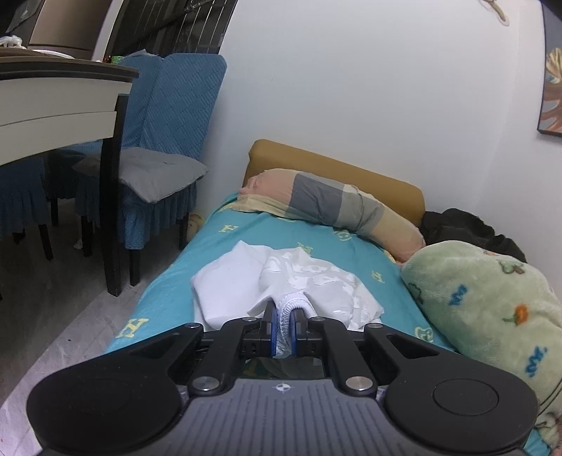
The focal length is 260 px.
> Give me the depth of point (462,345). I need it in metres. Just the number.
0.402
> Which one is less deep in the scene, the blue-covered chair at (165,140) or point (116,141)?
point (116,141)
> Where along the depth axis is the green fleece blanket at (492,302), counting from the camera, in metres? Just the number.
0.374
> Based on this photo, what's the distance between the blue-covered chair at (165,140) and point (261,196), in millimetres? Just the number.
598
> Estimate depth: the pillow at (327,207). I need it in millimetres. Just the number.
780
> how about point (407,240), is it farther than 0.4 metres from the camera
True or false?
true
